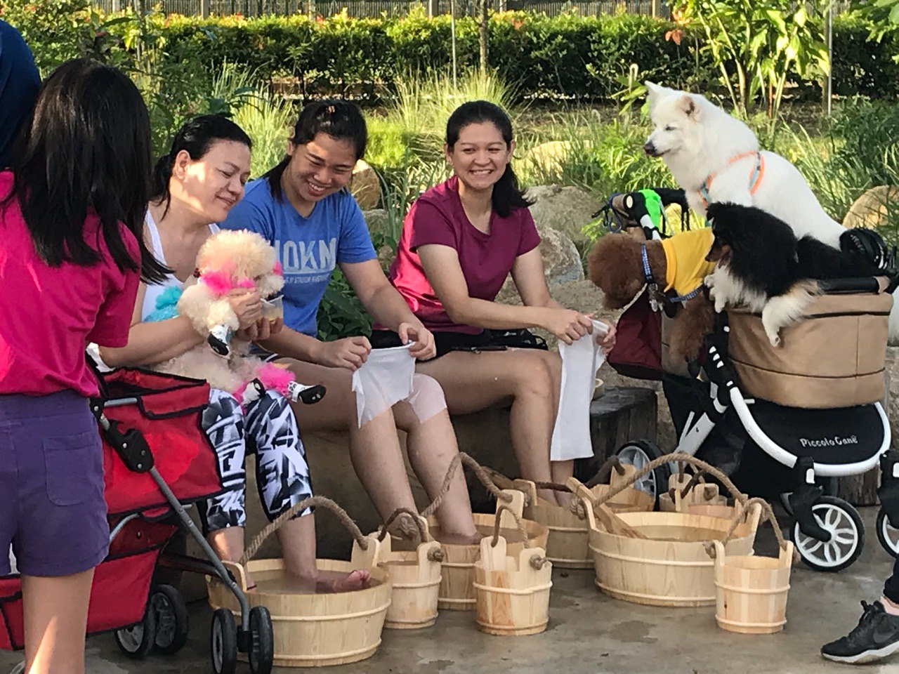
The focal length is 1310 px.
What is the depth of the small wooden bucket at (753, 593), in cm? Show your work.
Endpoints: (753, 555), (753, 633)
Actual size ≈ 23.3 cm
Size in pixels = 633 - 555 = 78 px
Depth = focal length · actual size / size in pixels = 1310 · 23.3 / 78 = 391.3 cm
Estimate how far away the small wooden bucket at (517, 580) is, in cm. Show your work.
Endpoints: (503, 538), (503, 635)
Actual size ≈ 28.7 cm
Size in pixels = 635 - 538 = 97 px
Depth = focal length · actual size / size in pixels = 1310 · 28.7 / 97 = 387.6 cm
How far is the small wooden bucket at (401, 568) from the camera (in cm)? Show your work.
Endpoints: (404, 508), (397, 629)
Actual size ≈ 35.6 cm
Size in pixels = √((404 - 397)² + (629 - 508)²) = 121 px
Depth = focal length · actual size / size in pixels = 1310 · 35.6 / 121 = 385.4 cm
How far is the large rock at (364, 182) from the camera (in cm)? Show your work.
Endpoints: (354, 166), (376, 207)
Actual size ≈ 32.8 cm
Size in pixels = √((376 - 354)² + (207 - 166)²) = 47 px
Depth = focal length · actual size / size in pixels = 1310 · 32.8 / 47 = 914.2 cm
